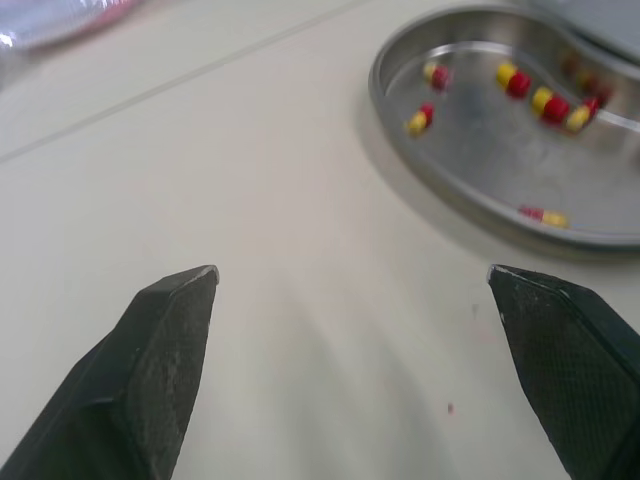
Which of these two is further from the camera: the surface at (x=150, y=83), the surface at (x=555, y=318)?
The surface at (x=150, y=83)
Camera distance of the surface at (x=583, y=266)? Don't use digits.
Six inches
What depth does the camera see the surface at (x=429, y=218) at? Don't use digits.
Seven inches
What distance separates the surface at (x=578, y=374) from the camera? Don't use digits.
Three inches
